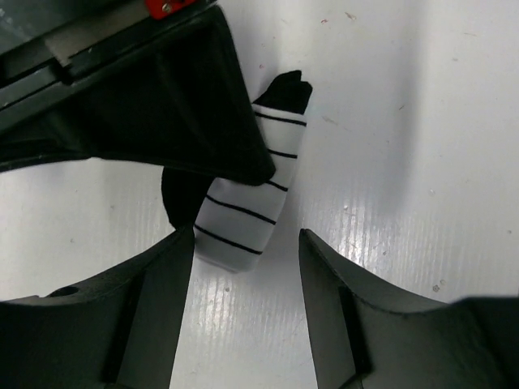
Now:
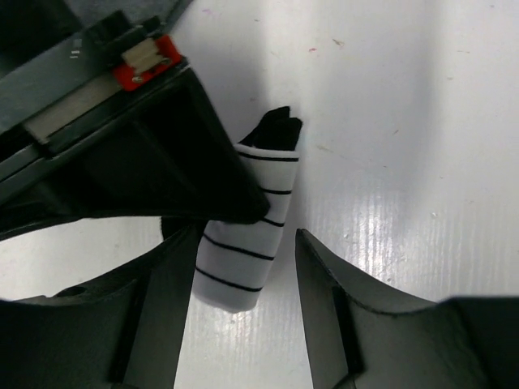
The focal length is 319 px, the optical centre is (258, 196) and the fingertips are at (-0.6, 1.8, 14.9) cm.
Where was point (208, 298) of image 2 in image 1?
[209, 257]
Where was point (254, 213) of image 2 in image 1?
[259, 174]
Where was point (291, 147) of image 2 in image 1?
[301, 110]
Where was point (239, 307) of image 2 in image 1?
[240, 268]
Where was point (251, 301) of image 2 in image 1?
[252, 263]
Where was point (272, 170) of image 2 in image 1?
[281, 131]
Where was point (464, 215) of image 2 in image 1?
[460, 194]
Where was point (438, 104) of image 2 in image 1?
[442, 84]
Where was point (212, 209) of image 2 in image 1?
[220, 166]
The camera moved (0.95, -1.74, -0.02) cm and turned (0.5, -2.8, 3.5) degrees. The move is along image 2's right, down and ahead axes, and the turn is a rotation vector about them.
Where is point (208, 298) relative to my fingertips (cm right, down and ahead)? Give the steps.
In image 1: (209, 257)
Lens distortion: small
Without the rotation = (209, 257) rotated by (-0.5, 2.8, -3.5) degrees = (229, 262)
Disparity in y = 262 − 298 = -36 px
Pixels from centre = 262 − 196 = 66 px
Depth = (focal length × move down − pixels from centre × move ahead) / disparity = (319 × (-1.74) − 66 × (-0.02)) / (-36) = (-555.06 − (-1.32)) / (-36) = -553.74 / (-36) = 15.4 cm
Right of the camera = (x − centre x) × depth / focal length = (208 − 258) × 15.4 / 319 = -2.4 cm
Down from the camera = (y − centre y) × depth / focal length = (298 − 196) × 15.4 / 319 = 4.9 cm
Offset = (right, down, depth) − fingertips = (-2.4, 4.9, 15.4) − (-0.6, 1.8, 14.9) = (-1.8, 3.1, 0.5) cm
Between the fingers? no
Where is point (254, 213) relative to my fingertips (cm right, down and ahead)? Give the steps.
In image 1: (259, 174)
Lens distortion: small
Without the rotation = (259, 174) rotated by (-0.5, 2.8, -3.5) degrees = (273, 176)
Disparity in y = 176 − 213 = -37 px
Pixels from centre = 176 − 196 = -20 px
Depth = (focal length × move down − pixels from centre × move ahead) / disparity = (319 × (-1.74) − (-20) × (-0.02)) / (-37) = (-555.06 − 0.4) / (-37) = -555.46 / (-37) = 15.0 cm
Right of the camera = (x − centre x) × depth / focal length = (254 − 258) × 15.0 / 319 = -0.2 cm
Down from the camera = (y − centre y) × depth / focal length = (213 − 196) × 15.0 / 319 = 0.8 cm
Offset = (right, down, depth) − fingertips = (-0.2, 0.8, 15.0) − (-0.6, 1.8, 14.9) = (0.4, -1.0, 0.1) cm
Between the fingers? maybe
